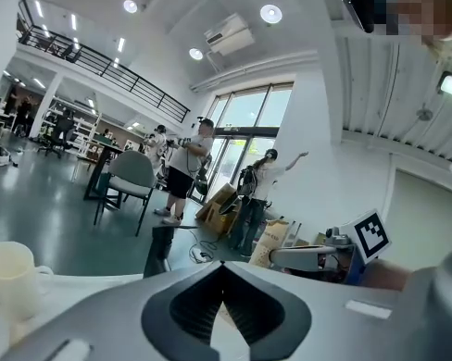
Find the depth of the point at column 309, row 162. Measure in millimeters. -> Roughly 2462 millimeters.
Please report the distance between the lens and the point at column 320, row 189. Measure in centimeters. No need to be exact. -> 223 centimeters or so.
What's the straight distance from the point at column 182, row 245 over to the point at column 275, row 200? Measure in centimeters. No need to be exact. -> About 195 centimeters apart.
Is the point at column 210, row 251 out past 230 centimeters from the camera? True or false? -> False.
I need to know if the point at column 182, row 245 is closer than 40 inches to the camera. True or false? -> False.
